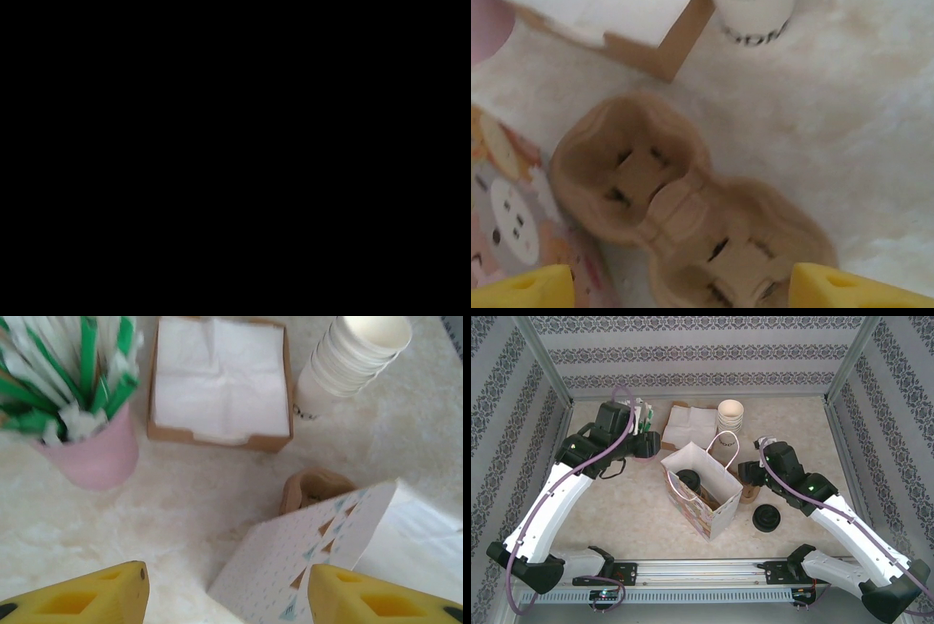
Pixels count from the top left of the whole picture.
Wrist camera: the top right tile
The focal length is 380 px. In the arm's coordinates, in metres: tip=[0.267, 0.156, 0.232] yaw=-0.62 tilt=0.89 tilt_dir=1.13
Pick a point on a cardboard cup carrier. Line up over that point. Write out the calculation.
Cardboard cup carrier: at (689, 222)
Where the gripper would land: (734, 298)
Offset right in the picture ≈ -0.025 m
Offset up in the picture ≈ 0.046 m
Picture right, in the arm's axes = (cos(yaw), sin(yaw)) = (cos(-0.62), sin(-0.62)) = (0.814, -0.581)
Picture up, in the arm's axes = (-sin(yaw), cos(yaw)) = (0.581, 0.814)
Move = offset right × picture right + offset up × picture up = -0.025 × (0.814, -0.581) + 0.046 × (0.581, 0.814) = (0.006, 0.052) m
Target = tip + move = (0.267, 0.156) + (0.006, 0.052) = (0.273, 0.208) m
Distance to move = √(0.006² + 0.052²) = 0.052 m
Lined up already (within 0.02 m)? 0.052 ≥ 0.02, so no
